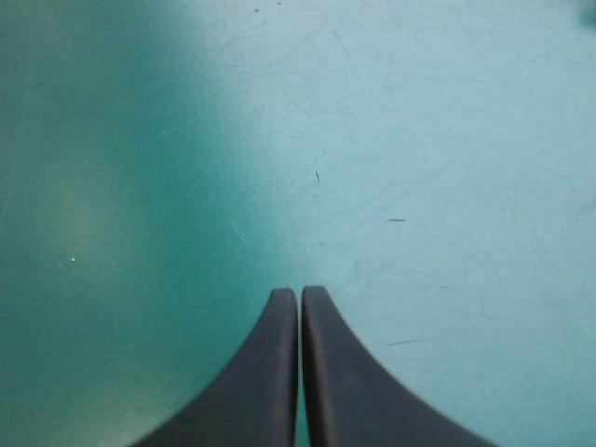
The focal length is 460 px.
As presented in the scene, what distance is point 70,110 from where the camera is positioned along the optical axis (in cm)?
30.2

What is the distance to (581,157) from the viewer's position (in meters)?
0.251

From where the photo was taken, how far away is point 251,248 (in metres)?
0.250

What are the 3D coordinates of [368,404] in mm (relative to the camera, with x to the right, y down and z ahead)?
(11, 30, 68)

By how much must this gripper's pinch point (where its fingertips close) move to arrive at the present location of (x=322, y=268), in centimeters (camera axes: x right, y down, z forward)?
(1.3, 0.4, 12.1)

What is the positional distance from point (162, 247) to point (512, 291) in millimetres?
183

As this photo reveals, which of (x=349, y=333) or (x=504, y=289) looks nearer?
(x=349, y=333)

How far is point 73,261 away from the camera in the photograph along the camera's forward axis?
258 mm

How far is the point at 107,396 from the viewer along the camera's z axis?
8.93 inches

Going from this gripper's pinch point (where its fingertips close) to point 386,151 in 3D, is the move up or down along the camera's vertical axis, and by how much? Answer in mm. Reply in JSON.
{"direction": "up", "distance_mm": 60}

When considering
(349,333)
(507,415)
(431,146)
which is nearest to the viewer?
(349,333)

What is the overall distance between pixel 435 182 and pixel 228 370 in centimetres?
20.0

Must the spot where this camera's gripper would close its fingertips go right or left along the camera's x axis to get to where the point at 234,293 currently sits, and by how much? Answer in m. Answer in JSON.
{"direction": "left", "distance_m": 0.033}

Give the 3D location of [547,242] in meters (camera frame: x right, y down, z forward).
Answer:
(0.127, 0.021, 0.234)

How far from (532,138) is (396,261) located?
106 millimetres

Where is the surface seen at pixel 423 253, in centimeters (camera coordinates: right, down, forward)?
(6.7, 2.8, 23.9)

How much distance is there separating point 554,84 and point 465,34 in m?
0.061

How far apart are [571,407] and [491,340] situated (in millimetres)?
41

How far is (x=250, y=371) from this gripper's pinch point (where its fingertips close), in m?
0.042

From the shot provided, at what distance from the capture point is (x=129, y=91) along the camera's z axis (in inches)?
11.93

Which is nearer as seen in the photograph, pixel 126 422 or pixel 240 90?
pixel 126 422

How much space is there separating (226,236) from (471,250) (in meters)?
0.129

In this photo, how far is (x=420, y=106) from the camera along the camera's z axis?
275 mm

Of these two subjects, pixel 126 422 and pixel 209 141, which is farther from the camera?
pixel 209 141

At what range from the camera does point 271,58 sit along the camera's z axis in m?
0.303

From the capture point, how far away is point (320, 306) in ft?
0.338

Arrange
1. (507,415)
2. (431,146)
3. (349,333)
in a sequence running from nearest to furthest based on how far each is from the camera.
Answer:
(349,333) → (507,415) → (431,146)
